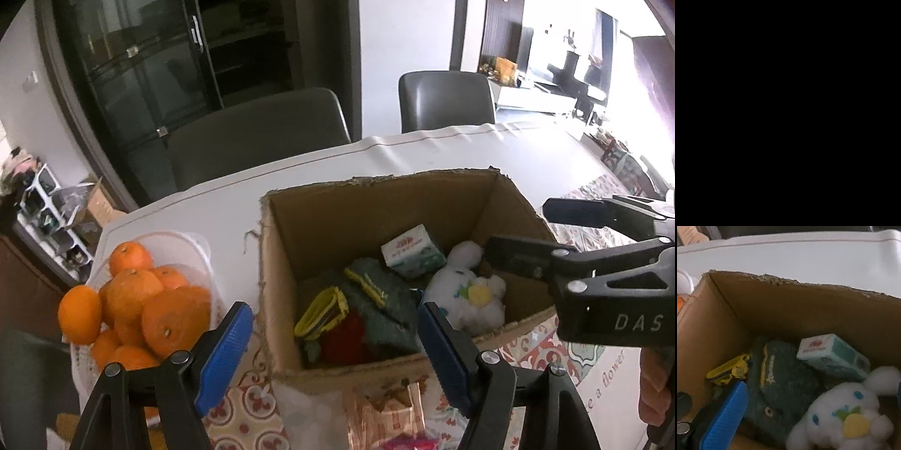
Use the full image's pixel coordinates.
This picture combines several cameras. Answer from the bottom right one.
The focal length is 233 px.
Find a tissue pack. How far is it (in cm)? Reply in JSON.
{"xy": [833, 355], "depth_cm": 22.5}
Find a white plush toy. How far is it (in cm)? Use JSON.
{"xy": [849, 423], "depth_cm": 20.2}
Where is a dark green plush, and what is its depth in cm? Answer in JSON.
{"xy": [781, 381], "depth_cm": 23.9}
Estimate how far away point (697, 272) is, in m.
0.48
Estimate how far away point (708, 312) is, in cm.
24.0
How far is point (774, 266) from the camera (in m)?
0.45
